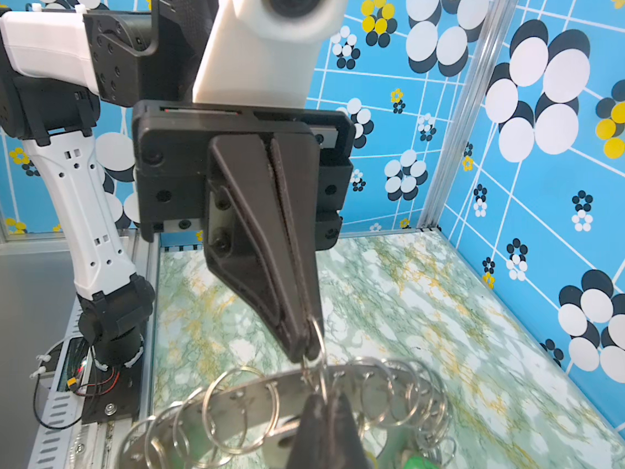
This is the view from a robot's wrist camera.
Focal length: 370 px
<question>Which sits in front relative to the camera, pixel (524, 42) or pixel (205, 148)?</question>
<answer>pixel (205, 148)</answer>
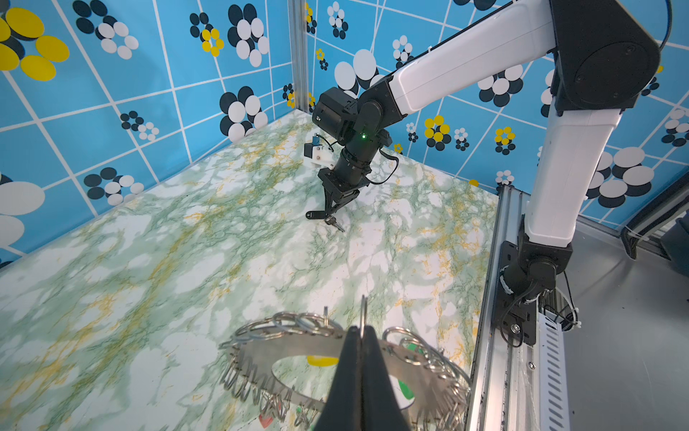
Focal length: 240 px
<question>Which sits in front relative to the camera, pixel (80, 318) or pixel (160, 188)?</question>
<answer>pixel (80, 318)</answer>
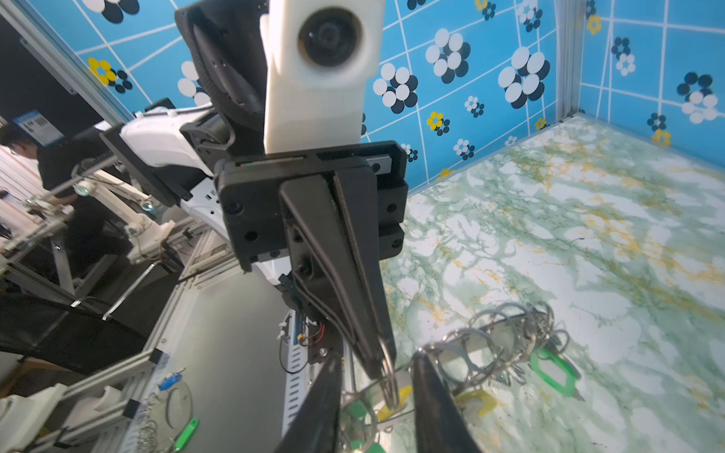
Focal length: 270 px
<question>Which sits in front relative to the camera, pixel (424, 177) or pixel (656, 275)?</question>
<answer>pixel (656, 275)</answer>
